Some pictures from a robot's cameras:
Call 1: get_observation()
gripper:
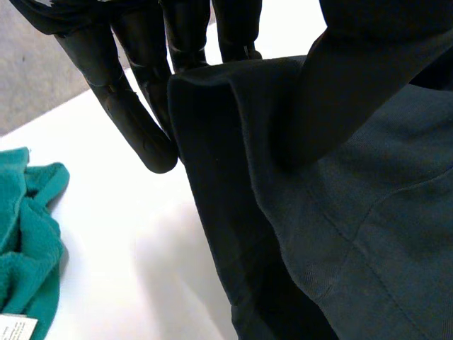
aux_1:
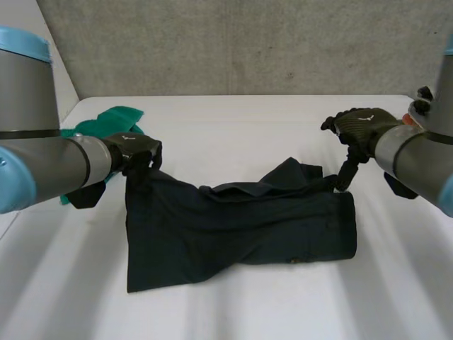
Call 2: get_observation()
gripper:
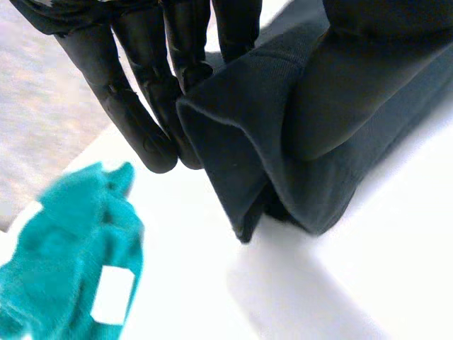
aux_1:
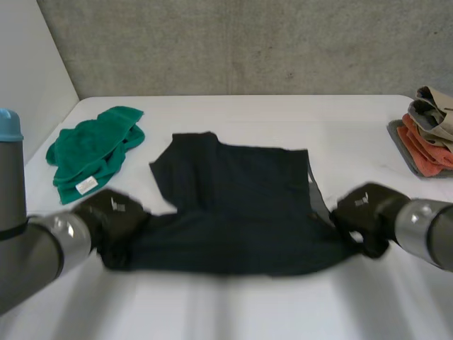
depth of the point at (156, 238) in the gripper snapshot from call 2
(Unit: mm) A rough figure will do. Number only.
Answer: 311
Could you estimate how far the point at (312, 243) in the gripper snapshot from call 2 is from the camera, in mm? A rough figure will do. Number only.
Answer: 212
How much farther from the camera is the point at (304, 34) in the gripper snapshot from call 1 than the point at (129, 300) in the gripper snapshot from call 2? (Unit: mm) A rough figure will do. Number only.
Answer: 234
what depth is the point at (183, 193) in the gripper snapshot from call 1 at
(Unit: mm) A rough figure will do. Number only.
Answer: 299
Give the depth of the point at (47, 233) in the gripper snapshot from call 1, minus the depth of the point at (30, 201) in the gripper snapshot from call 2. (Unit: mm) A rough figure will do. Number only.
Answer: -365
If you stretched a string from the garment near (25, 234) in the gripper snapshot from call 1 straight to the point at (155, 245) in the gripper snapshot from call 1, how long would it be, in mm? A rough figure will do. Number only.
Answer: 135
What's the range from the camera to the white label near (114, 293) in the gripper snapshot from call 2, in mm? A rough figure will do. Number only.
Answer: 266
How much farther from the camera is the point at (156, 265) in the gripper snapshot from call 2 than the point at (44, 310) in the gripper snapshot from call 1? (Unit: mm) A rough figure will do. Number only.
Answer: 55
